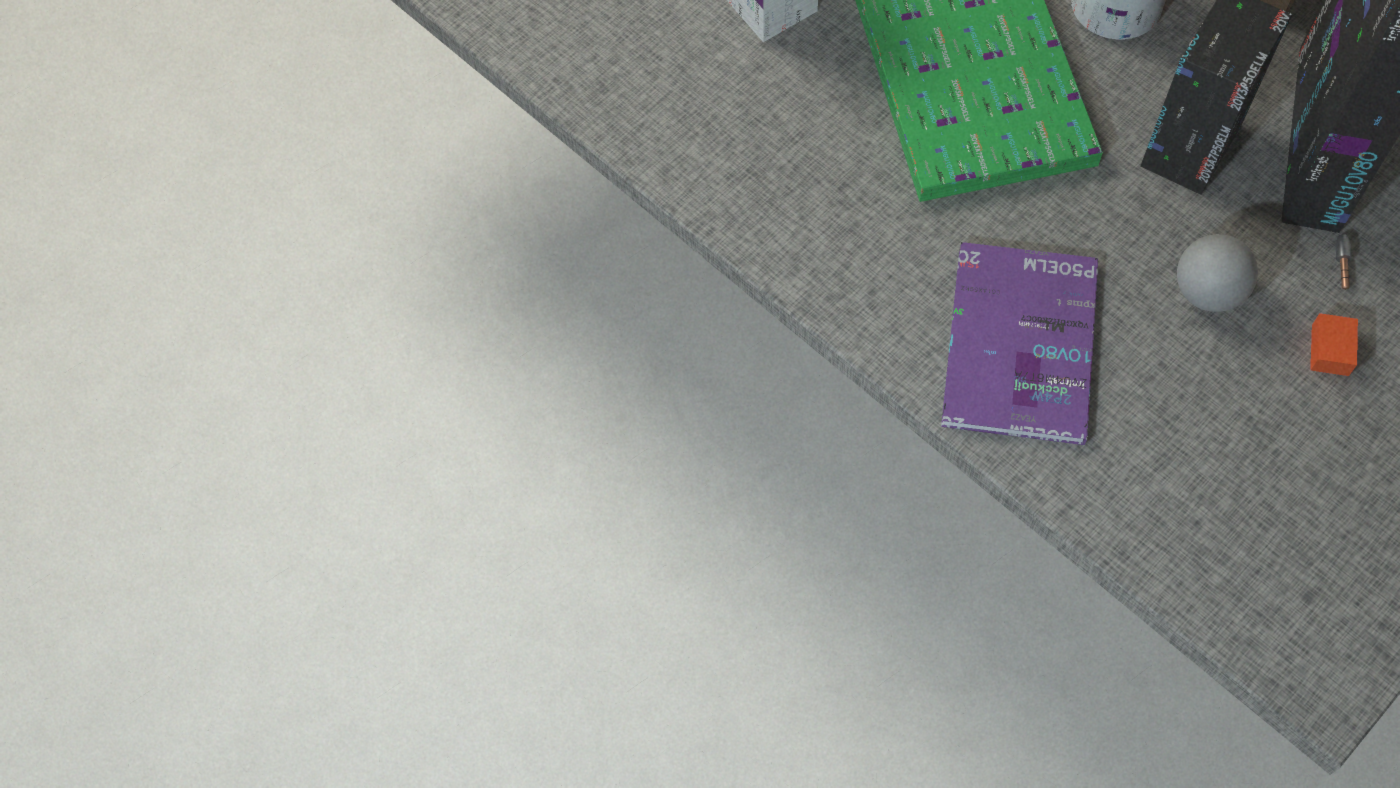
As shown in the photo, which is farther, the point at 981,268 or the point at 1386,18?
the point at 981,268

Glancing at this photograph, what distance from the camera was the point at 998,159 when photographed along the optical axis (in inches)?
57.89

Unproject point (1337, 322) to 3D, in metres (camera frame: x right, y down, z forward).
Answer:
(0.545, -0.061, 1.391)

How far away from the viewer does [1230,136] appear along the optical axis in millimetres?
1430

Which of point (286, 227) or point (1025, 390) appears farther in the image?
point (286, 227)

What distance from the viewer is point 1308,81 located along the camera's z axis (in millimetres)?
1466

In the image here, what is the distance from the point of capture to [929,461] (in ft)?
6.814

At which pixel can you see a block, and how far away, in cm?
(1334, 344), 138.2 cm

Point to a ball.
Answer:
[1217, 273]

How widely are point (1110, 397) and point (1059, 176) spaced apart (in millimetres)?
225

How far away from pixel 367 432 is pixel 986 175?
3.234ft

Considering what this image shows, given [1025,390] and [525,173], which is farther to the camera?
[525,173]

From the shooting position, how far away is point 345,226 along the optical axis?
2259 millimetres

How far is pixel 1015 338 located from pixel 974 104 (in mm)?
238

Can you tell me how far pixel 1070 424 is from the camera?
1368 mm

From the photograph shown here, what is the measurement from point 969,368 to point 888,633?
66.6 centimetres

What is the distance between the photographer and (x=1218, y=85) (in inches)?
52.99

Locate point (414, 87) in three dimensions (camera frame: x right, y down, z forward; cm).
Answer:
(-41.4, -44.4, 235.7)

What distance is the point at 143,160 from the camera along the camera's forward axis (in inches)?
91.28
